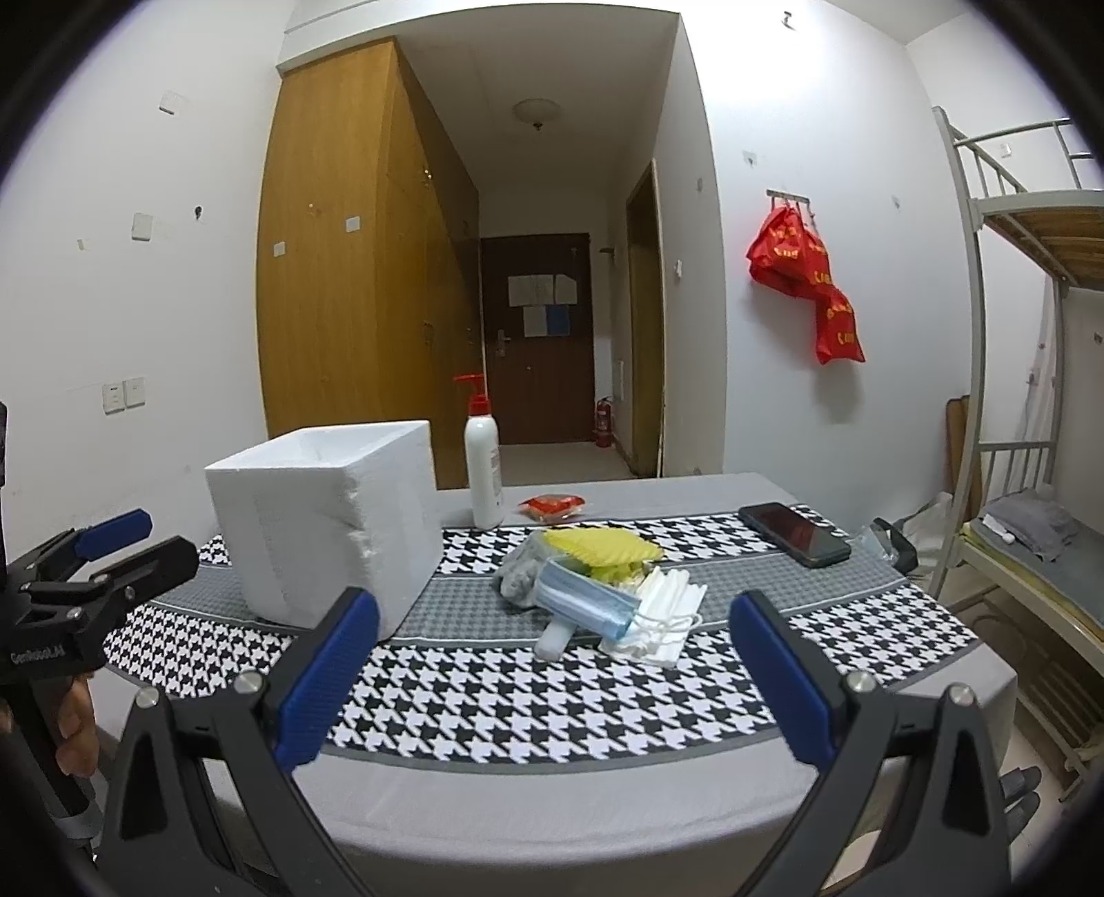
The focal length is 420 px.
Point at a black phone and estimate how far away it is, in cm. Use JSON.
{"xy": [794, 533], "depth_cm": 45.1}
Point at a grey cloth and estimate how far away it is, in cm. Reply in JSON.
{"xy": [518, 577], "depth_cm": 36.9}
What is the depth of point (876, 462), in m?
1.472
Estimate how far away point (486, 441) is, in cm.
51.8
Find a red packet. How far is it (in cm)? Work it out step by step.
Position in the image: (553, 506)
Endpoints: (519, 509), (581, 509)
Size in the image = 581 - 519 = 62 px
Actual size: about 8.8 cm
Distance = focal length * actual size / size in the image = 420 * 8.8 / 62 = 59.6 cm
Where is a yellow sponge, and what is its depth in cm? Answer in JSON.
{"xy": [601, 546], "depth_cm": 37.5}
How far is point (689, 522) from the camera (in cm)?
53.6
